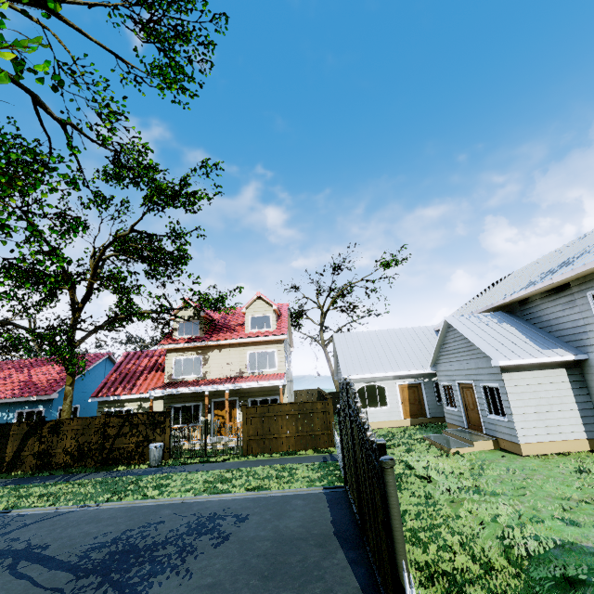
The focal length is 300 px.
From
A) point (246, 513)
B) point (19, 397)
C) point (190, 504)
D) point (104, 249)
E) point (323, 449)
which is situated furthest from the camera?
point (19, 397)

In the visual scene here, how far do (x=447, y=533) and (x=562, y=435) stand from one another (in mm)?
7931

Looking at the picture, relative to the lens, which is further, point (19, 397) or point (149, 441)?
point (19, 397)

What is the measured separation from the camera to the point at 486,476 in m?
9.20

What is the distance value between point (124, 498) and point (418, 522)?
9733 mm

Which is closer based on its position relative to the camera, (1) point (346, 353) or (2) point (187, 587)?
(2) point (187, 587)

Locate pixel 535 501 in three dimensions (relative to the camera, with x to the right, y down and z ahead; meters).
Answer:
(5.82, 4.98, 7.23)

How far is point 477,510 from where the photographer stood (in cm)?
732

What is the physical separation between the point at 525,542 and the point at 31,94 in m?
25.4

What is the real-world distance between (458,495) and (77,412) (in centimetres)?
2540

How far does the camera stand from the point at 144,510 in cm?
928

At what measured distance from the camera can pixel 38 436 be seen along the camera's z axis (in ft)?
49.8

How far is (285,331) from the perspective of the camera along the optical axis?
1991 centimetres

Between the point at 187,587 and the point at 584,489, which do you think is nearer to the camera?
the point at 187,587

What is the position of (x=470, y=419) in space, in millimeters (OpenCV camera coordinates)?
(8287, 5887, 14219)

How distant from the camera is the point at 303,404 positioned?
15.1m

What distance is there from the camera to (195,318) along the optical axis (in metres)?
20.7

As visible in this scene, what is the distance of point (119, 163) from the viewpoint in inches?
831

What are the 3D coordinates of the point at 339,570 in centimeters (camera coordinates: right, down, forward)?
(80, 518, 562)

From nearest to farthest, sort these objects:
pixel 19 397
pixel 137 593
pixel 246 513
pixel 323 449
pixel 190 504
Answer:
pixel 137 593 → pixel 246 513 → pixel 190 504 → pixel 323 449 → pixel 19 397

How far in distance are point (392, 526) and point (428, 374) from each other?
17.5m

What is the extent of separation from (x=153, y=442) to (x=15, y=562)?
822cm

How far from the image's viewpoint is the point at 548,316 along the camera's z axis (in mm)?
12703
